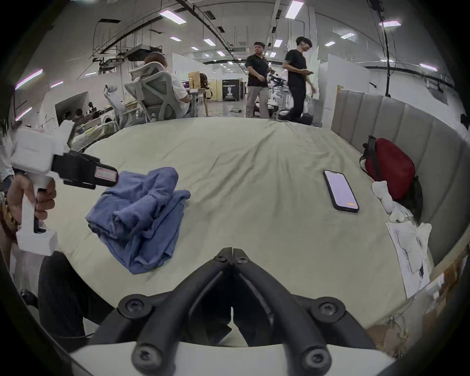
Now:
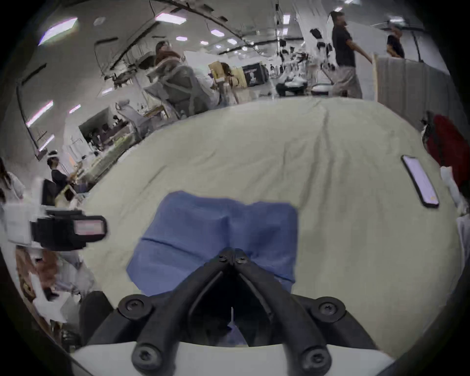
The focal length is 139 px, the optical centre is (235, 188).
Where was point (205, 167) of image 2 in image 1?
[157, 164]
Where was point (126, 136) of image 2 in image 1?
[96, 127]
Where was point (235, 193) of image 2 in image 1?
hidden
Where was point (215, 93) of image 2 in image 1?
[186, 104]
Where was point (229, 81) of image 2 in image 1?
[203, 93]
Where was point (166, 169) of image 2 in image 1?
[128, 162]
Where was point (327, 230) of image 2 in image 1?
[226, 210]
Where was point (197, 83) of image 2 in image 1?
[172, 91]
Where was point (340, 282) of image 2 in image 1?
[229, 244]
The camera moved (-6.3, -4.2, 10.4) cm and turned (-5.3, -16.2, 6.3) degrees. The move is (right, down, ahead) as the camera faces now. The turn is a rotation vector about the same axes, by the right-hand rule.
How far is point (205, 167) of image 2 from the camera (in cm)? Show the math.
Same point in image 1: (157, 164)
Lens distortion: too large to triangulate
Estimated depth ~ 34.9 cm
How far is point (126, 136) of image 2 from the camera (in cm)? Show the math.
Same point in image 1: (96, 127)
Lens distortion: too large to triangulate
Estimated depth ~ 164.7 cm
